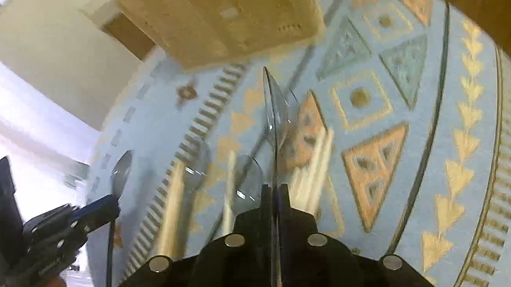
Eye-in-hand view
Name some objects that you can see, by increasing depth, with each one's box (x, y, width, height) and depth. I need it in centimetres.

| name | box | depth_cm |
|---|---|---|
| wooden chopstick | [222, 151, 14, 85] | 18.8 |
| wooden chopstick | [157, 162, 28, 98] | 20.1 |

